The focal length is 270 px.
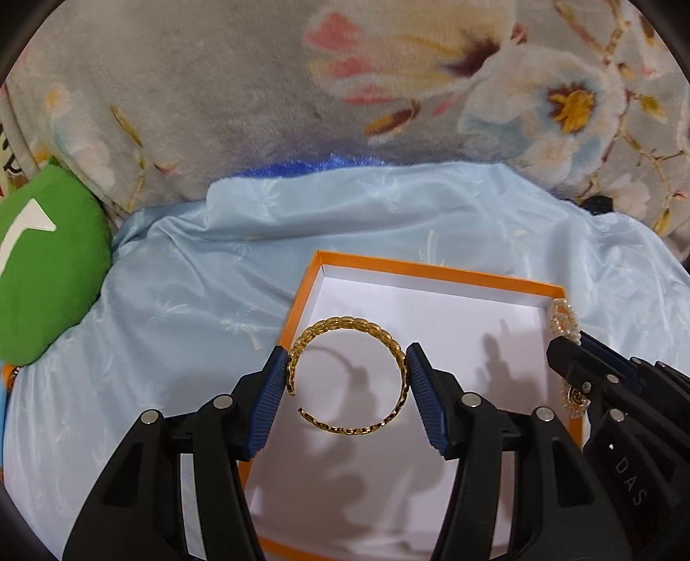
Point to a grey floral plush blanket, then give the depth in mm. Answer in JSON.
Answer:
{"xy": [215, 86], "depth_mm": 174}

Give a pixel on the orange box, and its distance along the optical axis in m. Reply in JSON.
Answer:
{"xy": [431, 269], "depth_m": 0.189}

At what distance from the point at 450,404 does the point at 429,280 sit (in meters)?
0.13

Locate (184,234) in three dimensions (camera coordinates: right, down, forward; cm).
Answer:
(-17.4, -4.9, 24.7)

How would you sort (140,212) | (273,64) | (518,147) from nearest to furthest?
(273,64), (518,147), (140,212)

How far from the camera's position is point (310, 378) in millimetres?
174

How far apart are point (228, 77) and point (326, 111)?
99 millimetres

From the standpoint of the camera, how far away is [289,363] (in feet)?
0.37

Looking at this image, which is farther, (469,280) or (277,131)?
(277,131)

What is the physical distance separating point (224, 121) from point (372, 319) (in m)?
0.23

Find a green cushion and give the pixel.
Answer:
(43, 258)

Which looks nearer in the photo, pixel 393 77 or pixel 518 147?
pixel 393 77

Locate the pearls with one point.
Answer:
[563, 319]

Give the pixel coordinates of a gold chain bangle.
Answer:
(345, 332)

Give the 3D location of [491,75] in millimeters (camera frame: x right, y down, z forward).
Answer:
(129, -179, 153)

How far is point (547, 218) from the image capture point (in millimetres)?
197

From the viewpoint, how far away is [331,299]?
0.679 ft

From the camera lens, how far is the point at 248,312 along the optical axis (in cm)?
21.3

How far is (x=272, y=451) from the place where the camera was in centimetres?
14.0

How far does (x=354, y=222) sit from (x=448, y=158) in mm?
129

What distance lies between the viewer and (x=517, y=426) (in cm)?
6.3

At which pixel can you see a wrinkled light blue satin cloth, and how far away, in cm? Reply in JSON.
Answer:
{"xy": [194, 281], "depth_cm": 22.5}

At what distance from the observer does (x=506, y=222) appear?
8.03 inches
